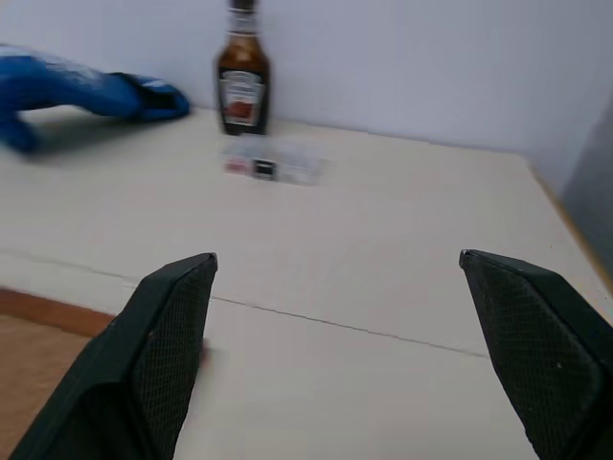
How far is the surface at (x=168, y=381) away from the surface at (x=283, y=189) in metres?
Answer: 0.405
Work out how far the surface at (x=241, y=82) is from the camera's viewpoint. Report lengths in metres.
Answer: 0.561
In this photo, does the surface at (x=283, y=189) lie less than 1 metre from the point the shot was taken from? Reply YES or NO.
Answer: YES
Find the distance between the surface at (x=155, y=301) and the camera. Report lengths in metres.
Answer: 0.070
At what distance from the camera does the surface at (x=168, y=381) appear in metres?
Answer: 0.069
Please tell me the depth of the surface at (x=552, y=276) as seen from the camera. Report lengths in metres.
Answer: 0.076
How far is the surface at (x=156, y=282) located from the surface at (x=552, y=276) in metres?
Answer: 0.080
